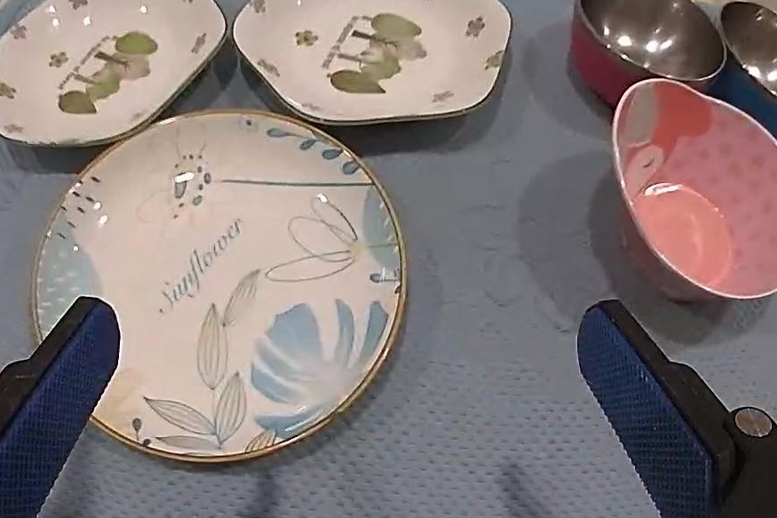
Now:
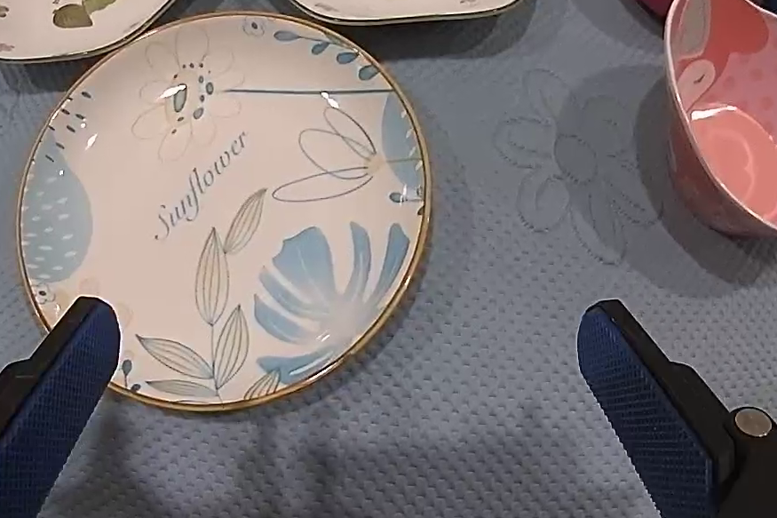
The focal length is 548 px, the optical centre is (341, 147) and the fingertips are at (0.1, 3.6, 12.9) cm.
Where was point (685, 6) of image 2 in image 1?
[632, 102]
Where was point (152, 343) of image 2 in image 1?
[159, 404]
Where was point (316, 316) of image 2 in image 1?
[306, 381]
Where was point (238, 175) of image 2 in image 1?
[234, 257]
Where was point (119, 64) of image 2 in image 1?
[126, 153]
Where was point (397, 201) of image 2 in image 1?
[377, 281]
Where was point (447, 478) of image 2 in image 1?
out of view
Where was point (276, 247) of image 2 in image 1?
[269, 321]
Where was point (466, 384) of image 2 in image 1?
[440, 438]
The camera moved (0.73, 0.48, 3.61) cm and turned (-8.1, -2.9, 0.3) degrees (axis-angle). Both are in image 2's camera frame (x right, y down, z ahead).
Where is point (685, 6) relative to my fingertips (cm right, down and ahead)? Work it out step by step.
In image 1: (632, 102)
Lens distortion: too large to triangulate
Estimated depth ≈ 22.5 cm
Right of the camera ≈ 17.0 cm
Down from the camera ≈ -6.9 cm
Offset = (right, down, depth) - fingertips = (17.0, -6.9, 22.5) - (0.1, 3.6, 12.9) = (16.9, -10.5, 9.6) cm
Between the fingers? no
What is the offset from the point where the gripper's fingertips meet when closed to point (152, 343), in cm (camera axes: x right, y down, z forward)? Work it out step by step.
In image 1: (159, 404)
Lens distortion: too large to triangulate
Estimated depth ≈ 22.4 cm
Right of the camera ≈ -8.5 cm
Down from the camera ≈ 8.8 cm
Offset = (right, down, depth) - fingertips = (-8.5, 8.8, 22.4) - (0.1, 3.6, 12.9) = (-8.6, 5.2, 9.5) cm
Between the fingers? no
